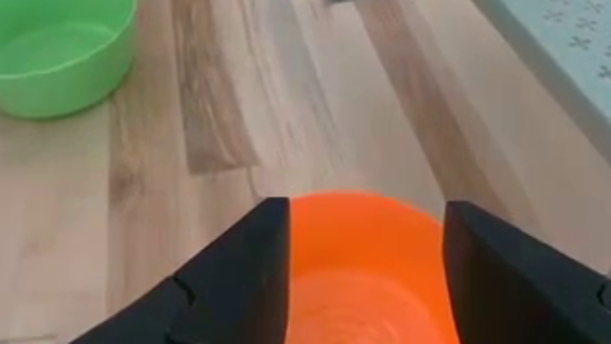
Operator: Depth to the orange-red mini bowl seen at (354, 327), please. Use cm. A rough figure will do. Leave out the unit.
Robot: 29
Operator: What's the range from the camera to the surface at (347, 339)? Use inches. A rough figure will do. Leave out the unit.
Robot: 11
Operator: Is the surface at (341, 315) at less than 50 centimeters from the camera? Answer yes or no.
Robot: yes
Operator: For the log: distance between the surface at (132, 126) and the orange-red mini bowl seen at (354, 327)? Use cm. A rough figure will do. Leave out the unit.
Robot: 18
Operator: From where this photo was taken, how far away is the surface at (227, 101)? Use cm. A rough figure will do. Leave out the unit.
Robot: 39
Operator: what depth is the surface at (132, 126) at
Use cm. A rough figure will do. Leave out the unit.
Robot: 38
